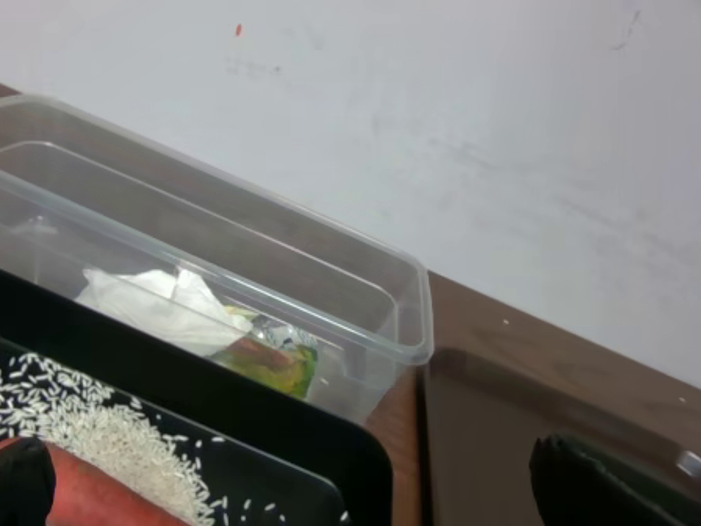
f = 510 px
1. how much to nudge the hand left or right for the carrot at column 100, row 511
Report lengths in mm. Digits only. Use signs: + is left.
80
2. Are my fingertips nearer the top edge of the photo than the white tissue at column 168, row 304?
no
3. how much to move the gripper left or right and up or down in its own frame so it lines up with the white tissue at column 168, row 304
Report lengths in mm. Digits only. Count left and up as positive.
(75, -75)
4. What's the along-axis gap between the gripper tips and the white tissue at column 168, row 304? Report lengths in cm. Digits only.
19.8
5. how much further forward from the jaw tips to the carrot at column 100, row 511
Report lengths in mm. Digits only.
77
